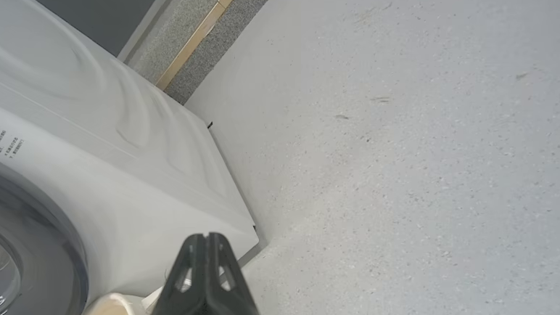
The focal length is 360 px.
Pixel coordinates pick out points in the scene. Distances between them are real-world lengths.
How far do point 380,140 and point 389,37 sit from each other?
0.213 metres

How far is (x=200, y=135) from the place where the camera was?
799mm

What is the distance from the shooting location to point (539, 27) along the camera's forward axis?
1.812 ft

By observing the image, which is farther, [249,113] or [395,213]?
[249,113]

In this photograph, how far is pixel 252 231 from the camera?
0.620 m

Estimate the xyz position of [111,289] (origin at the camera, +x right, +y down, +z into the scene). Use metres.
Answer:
(-0.284, 0.225, 0.553)

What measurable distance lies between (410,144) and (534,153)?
0.149 m

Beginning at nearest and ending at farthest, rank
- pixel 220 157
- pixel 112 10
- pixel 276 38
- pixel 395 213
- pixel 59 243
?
pixel 59 243 < pixel 395 213 < pixel 220 157 < pixel 276 38 < pixel 112 10

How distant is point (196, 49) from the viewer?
104.3 cm

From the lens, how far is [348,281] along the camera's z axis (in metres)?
0.533

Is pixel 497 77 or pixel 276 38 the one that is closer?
pixel 497 77

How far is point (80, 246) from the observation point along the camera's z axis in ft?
1.470

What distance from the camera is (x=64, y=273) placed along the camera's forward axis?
45.2 centimetres

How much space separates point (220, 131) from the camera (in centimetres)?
91.1

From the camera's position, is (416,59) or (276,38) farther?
(276,38)

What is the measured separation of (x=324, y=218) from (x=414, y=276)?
0.167m

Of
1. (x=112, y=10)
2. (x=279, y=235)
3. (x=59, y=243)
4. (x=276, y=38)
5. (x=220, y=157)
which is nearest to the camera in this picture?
(x=59, y=243)

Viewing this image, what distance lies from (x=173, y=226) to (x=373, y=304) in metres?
0.301

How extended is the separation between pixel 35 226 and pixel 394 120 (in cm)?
54.9

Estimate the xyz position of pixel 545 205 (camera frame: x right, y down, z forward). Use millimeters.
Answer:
(288, 54, 447)

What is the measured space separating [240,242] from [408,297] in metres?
0.267

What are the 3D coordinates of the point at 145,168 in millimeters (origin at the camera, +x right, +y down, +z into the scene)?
(-191, 15, 487)

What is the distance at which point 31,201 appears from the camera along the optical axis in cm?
37.4
